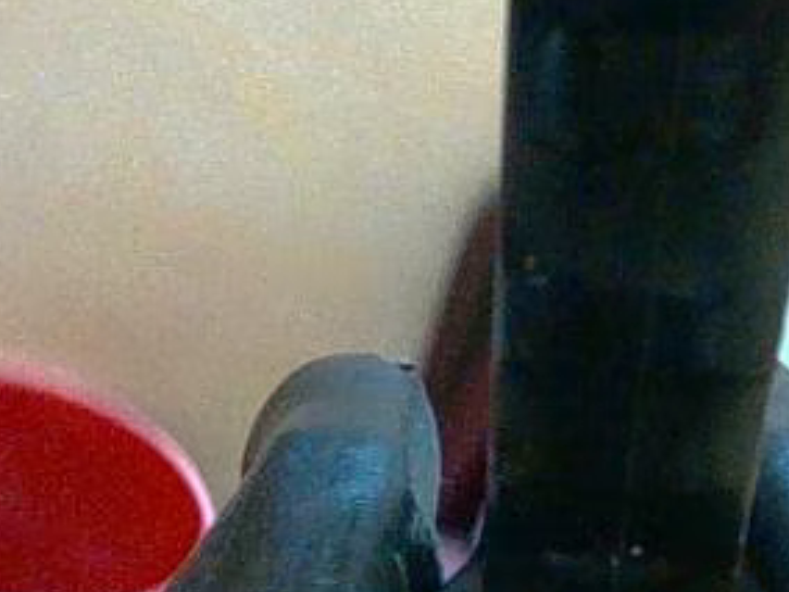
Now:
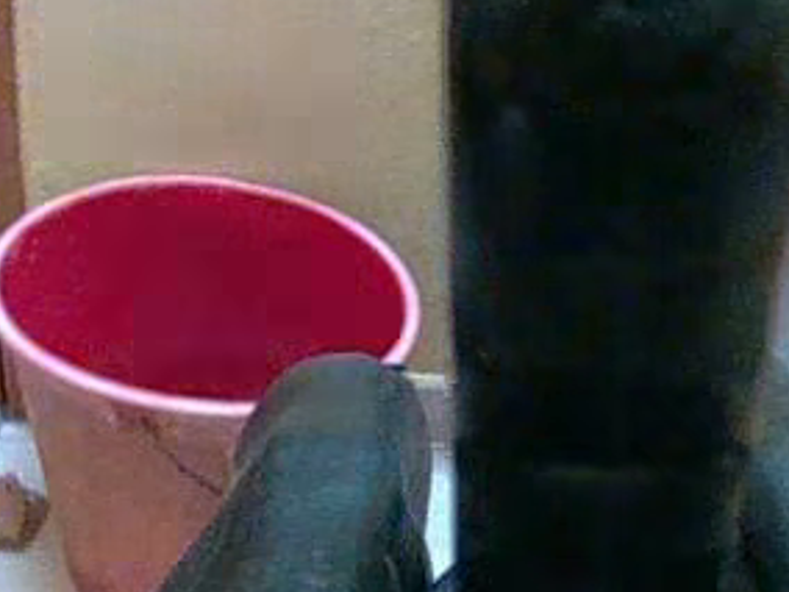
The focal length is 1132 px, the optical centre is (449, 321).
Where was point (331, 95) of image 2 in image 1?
[187, 324]
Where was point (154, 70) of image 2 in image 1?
[23, 263]
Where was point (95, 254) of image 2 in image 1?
out of view
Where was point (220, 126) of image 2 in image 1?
[74, 327]
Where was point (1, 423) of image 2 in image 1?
out of view
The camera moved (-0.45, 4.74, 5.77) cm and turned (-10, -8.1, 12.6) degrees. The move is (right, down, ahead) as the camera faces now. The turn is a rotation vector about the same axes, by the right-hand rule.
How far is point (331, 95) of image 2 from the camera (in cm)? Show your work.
Match in image 1: (187, 324)
Lens distortion: small
Without the rotation = (187, 324) rotated by (10, 8.1, -12.6) degrees = (334, 167)
Shift in y = 167 - 95 = 72 px
Pixels from centre = 167 - 321 = -154 px
Depth = (focal length * move down - pixels from centre * move ahead) / shift = (1132 * 4.74 - (-154) * 5.77) / 72 = (5365.68 - (-888.58)) / 72 = 6254.26 / 72 = 86.9 cm
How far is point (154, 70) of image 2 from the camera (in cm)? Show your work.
Match in image 1: (23, 263)
Lens distortion: small
Without the rotation = (23, 263) rotated by (10, 8.1, -12.6) degrees = (167, 145)
Shift in y = 145 - 70 = 75 px
Pixels from centre = 145 - 321 = -176 px
Depth = (focal length * move down - pixels from centre * move ahead) / shift = (1132 * 4.74 - (-176) * 5.77) / 75 = (5365.68 - (-1015.52)) / 75 = 6381.2 / 75 = 85.1 cm
